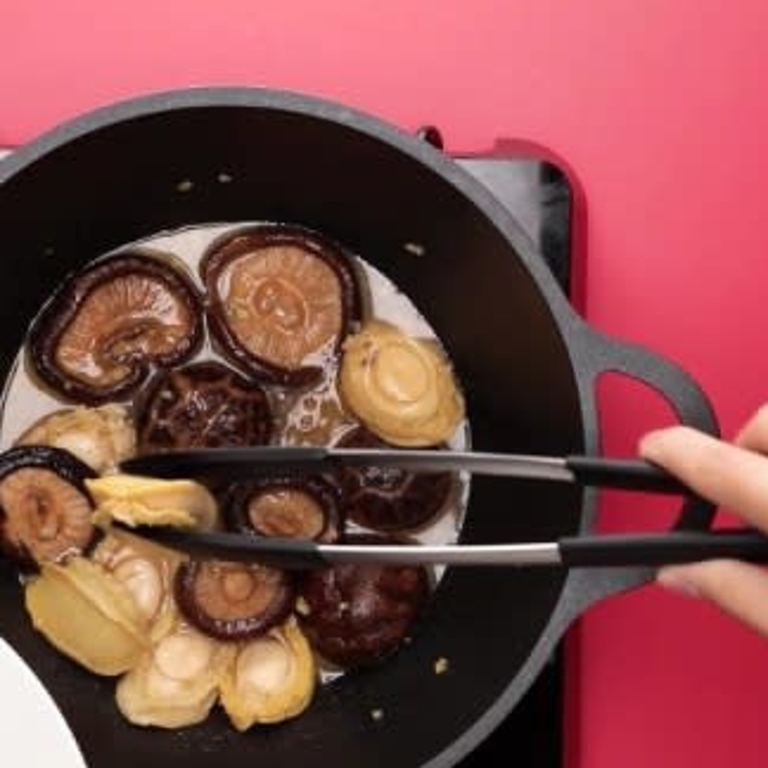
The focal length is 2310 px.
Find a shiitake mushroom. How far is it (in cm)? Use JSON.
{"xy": [114, 328], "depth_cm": 96.1}
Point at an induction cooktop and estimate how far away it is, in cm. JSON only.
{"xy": [536, 719], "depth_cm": 94.0}
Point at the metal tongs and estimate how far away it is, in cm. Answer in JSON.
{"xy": [449, 555], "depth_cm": 78.7}
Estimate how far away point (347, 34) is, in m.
0.98
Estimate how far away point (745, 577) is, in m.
0.77
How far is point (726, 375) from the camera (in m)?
0.98
